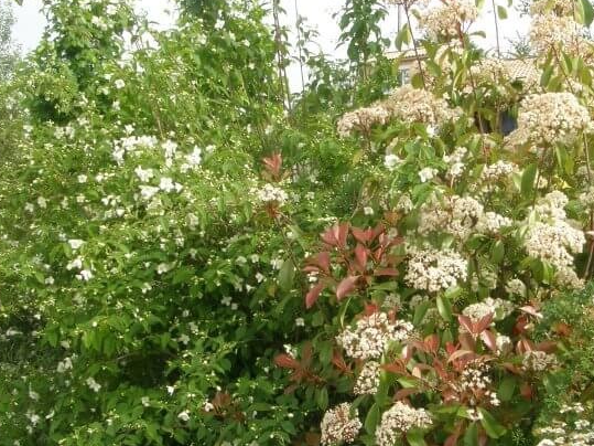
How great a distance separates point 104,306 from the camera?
351 cm

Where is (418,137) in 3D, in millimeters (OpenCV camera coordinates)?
(486, -341, 3635)

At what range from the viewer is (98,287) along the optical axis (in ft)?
11.6

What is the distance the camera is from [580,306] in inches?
109

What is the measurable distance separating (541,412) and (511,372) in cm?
29

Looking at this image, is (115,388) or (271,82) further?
(271,82)

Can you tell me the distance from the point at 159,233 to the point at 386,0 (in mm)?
1437

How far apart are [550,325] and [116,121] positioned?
8.29 feet

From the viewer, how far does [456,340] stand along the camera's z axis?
3267 millimetres

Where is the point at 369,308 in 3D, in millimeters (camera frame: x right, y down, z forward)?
(249, 292, 3086)

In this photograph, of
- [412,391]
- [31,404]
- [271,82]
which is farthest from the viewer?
[271,82]

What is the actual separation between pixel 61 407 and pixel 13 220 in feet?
3.93

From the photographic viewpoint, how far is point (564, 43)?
3655mm

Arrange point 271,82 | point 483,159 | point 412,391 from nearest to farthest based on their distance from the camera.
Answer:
point 412,391 < point 483,159 < point 271,82

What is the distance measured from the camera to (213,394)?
363 centimetres

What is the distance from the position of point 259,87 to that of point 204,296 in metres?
2.03

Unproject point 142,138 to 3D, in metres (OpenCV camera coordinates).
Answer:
(-0.68, -0.37, 4.13)

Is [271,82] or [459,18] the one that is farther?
[271,82]

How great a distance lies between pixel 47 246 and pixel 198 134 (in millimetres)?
1045

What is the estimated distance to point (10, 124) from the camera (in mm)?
6843

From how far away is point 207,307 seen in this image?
3.83m

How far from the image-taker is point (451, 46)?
396cm

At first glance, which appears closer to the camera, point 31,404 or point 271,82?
point 31,404
